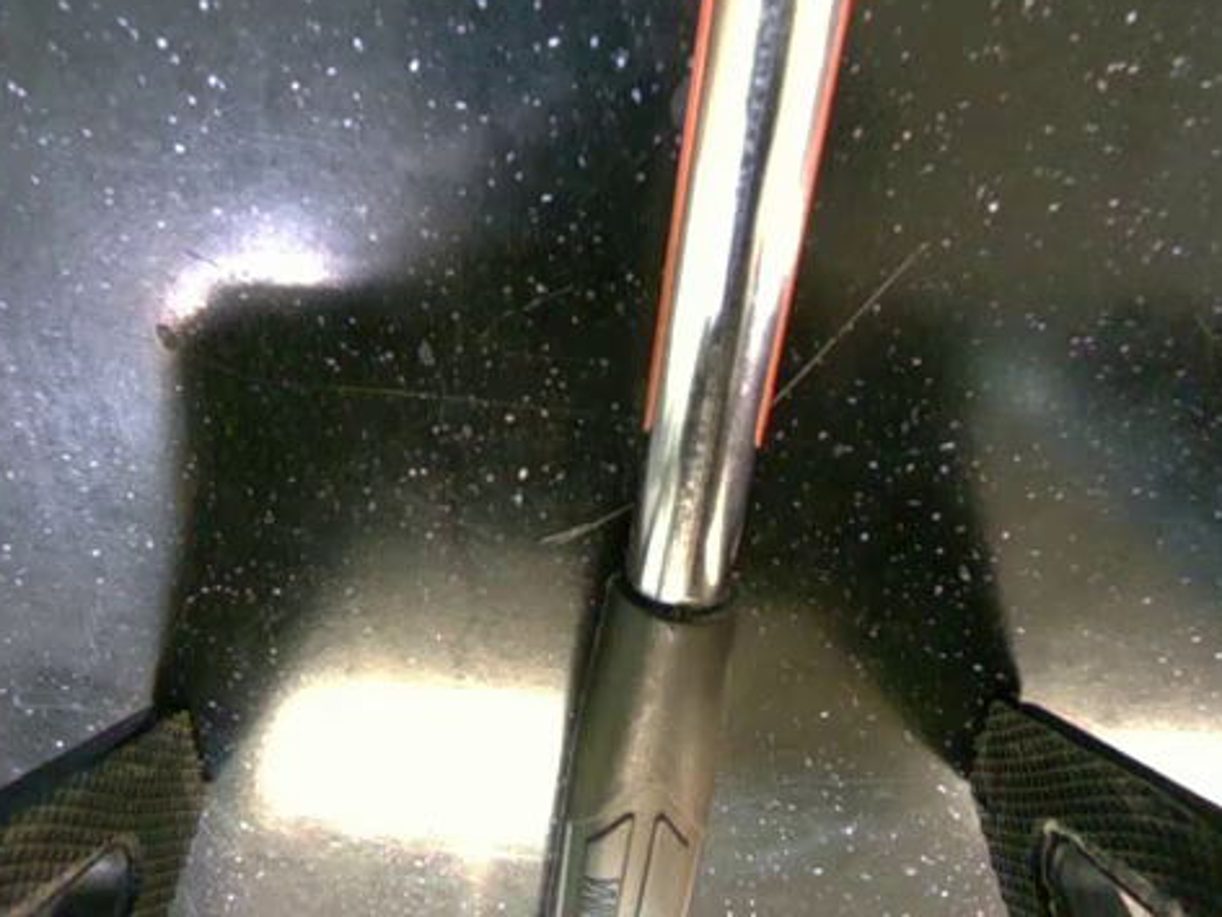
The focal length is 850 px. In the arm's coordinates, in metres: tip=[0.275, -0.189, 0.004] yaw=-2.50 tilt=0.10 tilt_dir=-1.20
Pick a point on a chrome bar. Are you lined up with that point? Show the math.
Chrome bar: pixel (726, 294)
Going straight down, the gripper lands at: (588, 719)
Offset right in the image ≈ 0.011 m
Offset up in the image ≈ 0.052 m
Image right, in the arm's axes = (cos(yaw), sin(yaw)) = (cos(-2.50), sin(-2.50)) = (-0.801, -0.598)
Image up, in the arm's axes = (-sin(yaw), cos(yaw)) = (0.598, -0.801)
Move = offset right * image right + offset up * image up = 0.011 * (-0.801, -0.598) + 0.052 * (0.598, -0.801) = (0.022, -0.048) m
New position = tip + move = (0.275, -0.189) + (0.022, -0.048) = (0.297, -0.237) m
Distance to move = sqrt(0.022^2 + (-0.048)^2) = 0.053 m
Lined up (within 0.02 m)? 0.053 >= 0.02, so no
